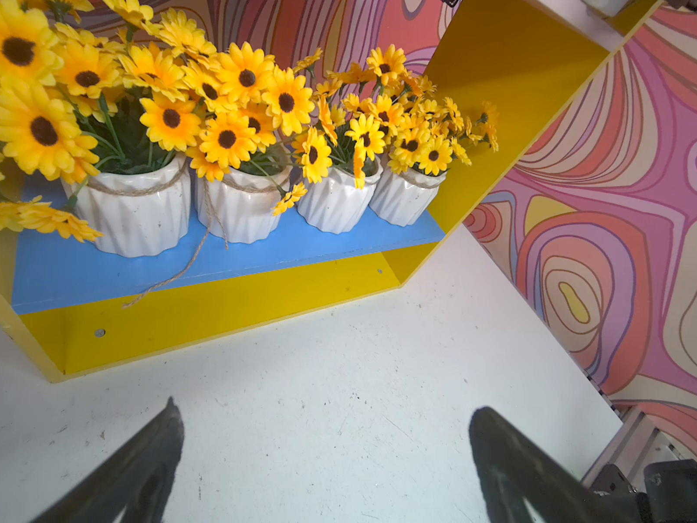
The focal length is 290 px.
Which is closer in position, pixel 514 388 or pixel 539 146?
pixel 514 388

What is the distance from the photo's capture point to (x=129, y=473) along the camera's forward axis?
6.7 centimetres

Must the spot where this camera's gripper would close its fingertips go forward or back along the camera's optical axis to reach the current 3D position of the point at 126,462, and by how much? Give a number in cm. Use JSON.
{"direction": "back", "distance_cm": 2.9}

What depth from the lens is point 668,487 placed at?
380 mm

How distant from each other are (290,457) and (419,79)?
45.2 cm

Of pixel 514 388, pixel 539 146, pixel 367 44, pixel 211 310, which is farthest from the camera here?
pixel 539 146

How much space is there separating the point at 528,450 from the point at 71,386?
1.298ft

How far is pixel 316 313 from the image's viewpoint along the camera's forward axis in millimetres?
459

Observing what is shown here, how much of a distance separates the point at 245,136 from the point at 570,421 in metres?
0.676

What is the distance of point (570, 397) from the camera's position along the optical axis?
58.8 cm

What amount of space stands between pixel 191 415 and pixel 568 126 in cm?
87.6

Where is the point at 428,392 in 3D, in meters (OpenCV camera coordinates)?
(0.119, 0.187, 0.460)

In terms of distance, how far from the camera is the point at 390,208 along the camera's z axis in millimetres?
412

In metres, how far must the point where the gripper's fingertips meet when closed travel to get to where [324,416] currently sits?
0.310

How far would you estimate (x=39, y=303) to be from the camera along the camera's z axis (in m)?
0.194

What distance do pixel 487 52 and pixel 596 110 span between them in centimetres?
41.9

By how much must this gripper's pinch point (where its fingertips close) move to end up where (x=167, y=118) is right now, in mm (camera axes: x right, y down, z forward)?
(-110, -136, 84)

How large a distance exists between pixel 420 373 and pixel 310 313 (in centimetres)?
19.6

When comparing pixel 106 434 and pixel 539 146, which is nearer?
pixel 106 434

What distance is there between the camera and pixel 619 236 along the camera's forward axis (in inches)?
25.30

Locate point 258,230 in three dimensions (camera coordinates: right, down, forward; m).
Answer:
(-0.094, -0.030, 0.293)

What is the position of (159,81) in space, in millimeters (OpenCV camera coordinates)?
(-109, -97, 158)

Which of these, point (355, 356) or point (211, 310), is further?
point (355, 356)

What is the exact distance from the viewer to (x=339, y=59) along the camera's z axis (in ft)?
1.924

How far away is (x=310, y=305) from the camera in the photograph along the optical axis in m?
0.453

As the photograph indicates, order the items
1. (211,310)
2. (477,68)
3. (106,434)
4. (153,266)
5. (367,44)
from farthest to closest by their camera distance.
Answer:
(367,44) > (477,68) > (211,310) > (106,434) > (153,266)

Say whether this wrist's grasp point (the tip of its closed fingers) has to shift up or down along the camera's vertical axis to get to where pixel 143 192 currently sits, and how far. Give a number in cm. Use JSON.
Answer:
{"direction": "up", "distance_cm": 9.7}
